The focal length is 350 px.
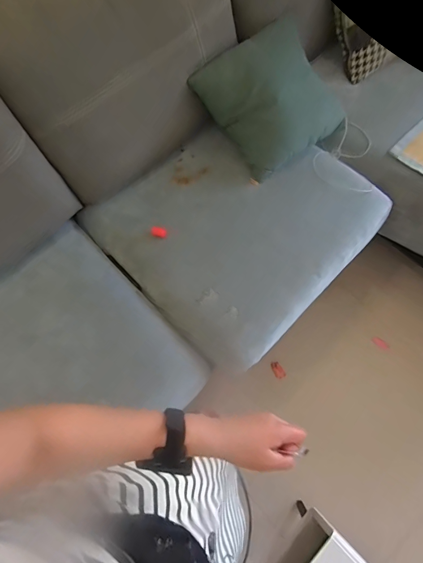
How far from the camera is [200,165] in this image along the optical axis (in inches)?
43.68

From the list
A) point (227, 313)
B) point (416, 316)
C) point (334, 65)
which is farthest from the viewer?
point (416, 316)

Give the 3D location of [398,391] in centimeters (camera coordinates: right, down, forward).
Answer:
(71.6, 42.2, 133.7)

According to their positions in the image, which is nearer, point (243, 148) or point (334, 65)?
point (243, 148)

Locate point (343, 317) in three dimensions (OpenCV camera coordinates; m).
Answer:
(0.568, 0.158, 1.506)

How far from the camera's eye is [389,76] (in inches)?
49.48

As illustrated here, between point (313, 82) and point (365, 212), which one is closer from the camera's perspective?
point (365, 212)

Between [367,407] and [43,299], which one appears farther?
[367,407]

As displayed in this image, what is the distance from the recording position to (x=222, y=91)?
3.345 feet

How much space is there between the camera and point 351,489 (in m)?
1.244

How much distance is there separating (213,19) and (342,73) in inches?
21.64

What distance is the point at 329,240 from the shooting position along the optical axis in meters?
0.954

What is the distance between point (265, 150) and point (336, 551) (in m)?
1.035

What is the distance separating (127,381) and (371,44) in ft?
4.394

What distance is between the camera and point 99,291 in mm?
936

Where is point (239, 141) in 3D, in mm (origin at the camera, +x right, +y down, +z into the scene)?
(87, -434, 1081)

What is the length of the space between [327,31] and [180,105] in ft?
2.144

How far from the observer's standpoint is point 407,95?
1.234 metres

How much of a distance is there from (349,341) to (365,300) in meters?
0.190

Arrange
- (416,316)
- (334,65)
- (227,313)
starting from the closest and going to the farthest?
1. (227,313)
2. (334,65)
3. (416,316)

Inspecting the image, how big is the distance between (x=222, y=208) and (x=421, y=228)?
66.3 centimetres

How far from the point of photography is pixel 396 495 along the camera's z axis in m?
1.175

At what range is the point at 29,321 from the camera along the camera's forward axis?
0.941 m
